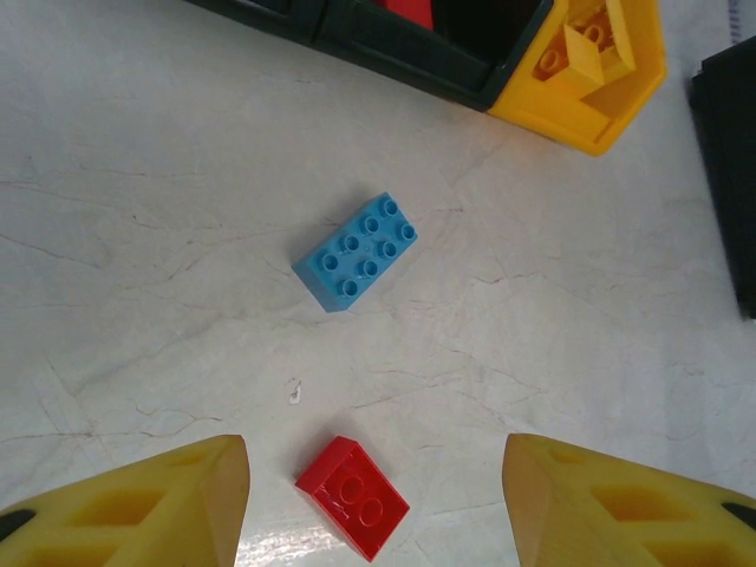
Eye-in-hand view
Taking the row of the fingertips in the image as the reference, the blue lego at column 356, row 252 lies above it.
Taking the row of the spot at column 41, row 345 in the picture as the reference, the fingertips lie below it.
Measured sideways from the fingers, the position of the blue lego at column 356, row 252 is 0.3 inches left.
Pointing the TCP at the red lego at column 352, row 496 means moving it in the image down.
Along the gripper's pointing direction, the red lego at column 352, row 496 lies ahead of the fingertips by 3.3 inches.
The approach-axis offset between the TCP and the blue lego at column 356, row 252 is 6.0 inches.
